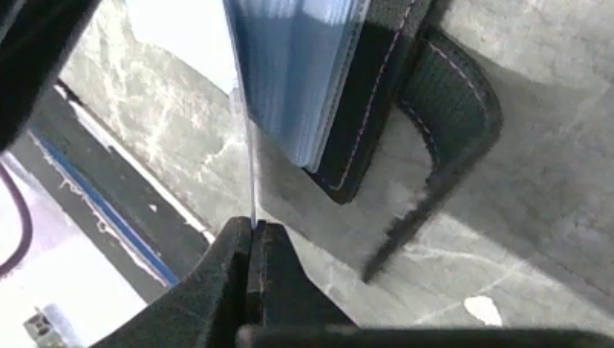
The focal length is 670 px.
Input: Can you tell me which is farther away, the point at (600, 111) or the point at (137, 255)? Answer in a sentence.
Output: Depth comparison of the point at (600, 111) and the point at (137, 255): the farther is the point at (137, 255).
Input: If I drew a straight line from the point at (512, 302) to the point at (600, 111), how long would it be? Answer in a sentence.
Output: The straight-line distance between the point at (512, 302) and the point at (600, 111) is 0.06 m.
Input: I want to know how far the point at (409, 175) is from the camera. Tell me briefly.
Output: The depth at the point at (409, 175) is 0.15 m.
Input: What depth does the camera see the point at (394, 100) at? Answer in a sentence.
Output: The range from the camera to the point at (394, 100) is 0.14 m.
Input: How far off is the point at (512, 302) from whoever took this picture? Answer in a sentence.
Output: Along the camera's viewing axis, the point at (512, 302) is 0.15 m out.
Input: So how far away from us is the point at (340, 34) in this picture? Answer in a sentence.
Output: The point at (340, 34) appears at a camera distance of 0.14 m.
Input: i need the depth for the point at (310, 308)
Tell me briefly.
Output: The depth at the point at (310, 308) is 0.09 m.
